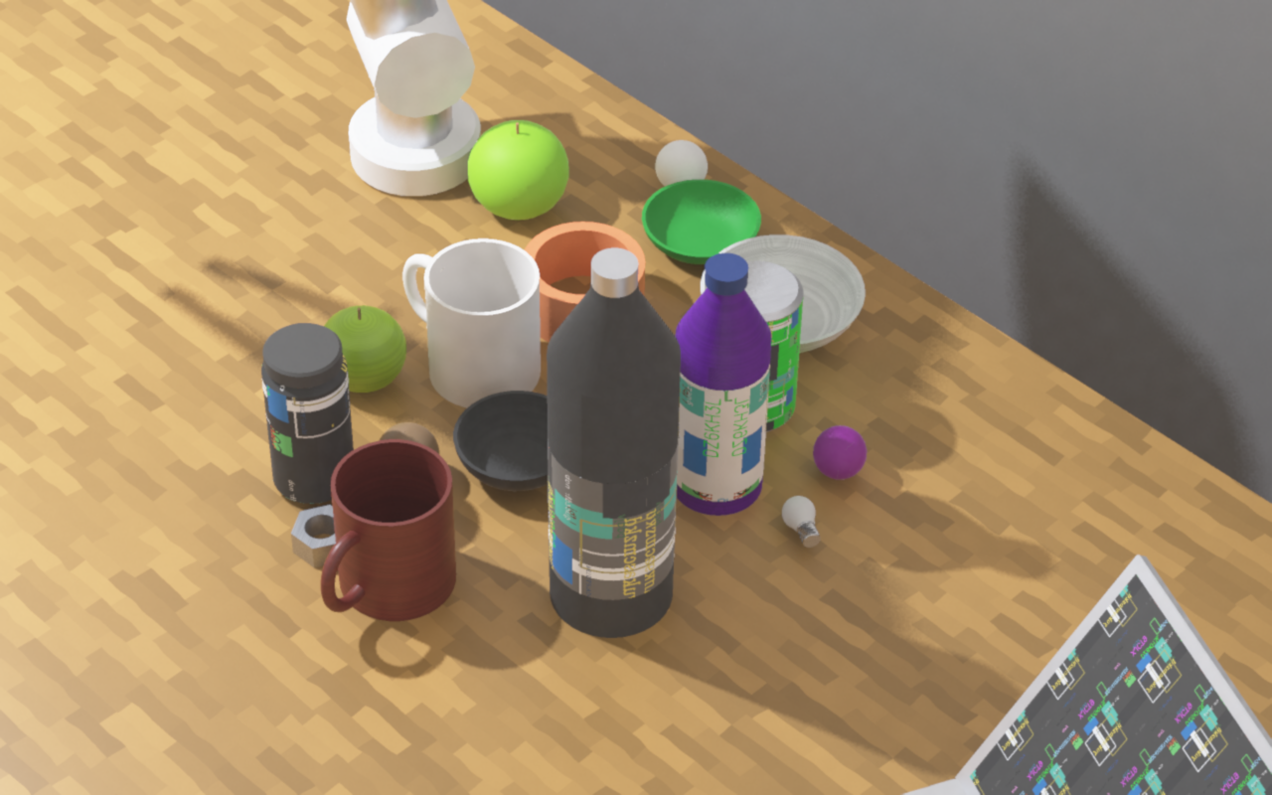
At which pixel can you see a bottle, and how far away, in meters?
[612, 456], 1.869 meters

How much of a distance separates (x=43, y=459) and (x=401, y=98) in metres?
0.411

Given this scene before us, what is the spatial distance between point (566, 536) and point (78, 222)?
1.956 ft

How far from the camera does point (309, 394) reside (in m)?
2.002

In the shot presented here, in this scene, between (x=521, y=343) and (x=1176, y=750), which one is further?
(x=521, y=343)

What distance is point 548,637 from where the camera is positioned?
1.994 metres

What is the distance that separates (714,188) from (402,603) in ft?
1.663

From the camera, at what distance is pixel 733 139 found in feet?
8.922

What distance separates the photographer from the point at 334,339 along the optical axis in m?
2.016

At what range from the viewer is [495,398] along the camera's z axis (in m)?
2.122

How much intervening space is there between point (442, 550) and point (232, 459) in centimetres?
22.3

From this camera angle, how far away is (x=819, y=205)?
2672 millimetres

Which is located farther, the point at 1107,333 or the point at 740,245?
the point at 1107,333

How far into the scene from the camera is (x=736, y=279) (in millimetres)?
1948

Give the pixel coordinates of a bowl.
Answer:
(699, 219)

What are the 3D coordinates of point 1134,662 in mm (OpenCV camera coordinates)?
(313, 166, 1786)

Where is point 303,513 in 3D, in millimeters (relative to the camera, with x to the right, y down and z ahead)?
(-240, 83, 2049)

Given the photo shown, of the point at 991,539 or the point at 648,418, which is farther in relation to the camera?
the point at 991,539

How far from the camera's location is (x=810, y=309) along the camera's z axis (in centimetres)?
223.7
